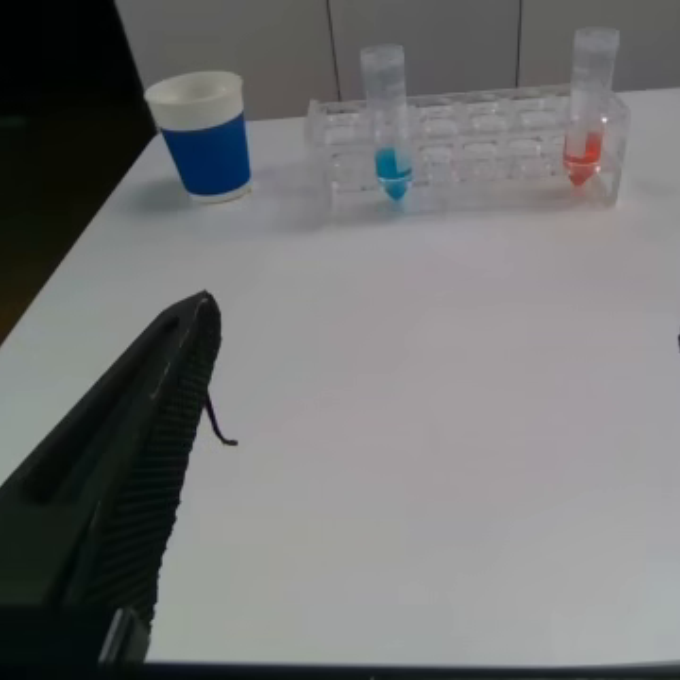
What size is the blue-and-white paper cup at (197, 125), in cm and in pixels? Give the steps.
Physical span: about 10.6 cm
Edges: (192, 74), (205, 200)
Span in pixels = sqrt((205 - 192)^2 + (200 - 74)^2) = 127 px
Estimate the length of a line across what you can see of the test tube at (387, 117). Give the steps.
Physical span: about 11.1 cm
Edges: (381, 45), (395, 199)
Span in pixels = sqrt((395 - 381)^2 + (199 - 45)^2) = 155 px
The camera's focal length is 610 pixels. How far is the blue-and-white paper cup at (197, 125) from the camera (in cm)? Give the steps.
Distance from the camera = focal length * physical span / span in pixels = 610 * 10.6 / 127 = 50.9 cm
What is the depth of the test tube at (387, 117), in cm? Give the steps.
Distance from the camera = focal length * physical span / span in pixels = 610 * 11.1 / 155 = 43.7 cm
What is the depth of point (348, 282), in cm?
42.5
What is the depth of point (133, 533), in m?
0.079
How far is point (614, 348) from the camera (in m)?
0.356
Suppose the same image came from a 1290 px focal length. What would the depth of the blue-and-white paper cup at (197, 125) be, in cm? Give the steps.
Distance from the camera = focal length * physical span / span in pixels = 1290 * 10.6 / 127 = 107.7 cm
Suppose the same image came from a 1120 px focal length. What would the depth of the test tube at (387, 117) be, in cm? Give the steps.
Distance from the camera = focal length * physical span / span in pixels = 1120 * 11.1 / 155 = 80.2 cm
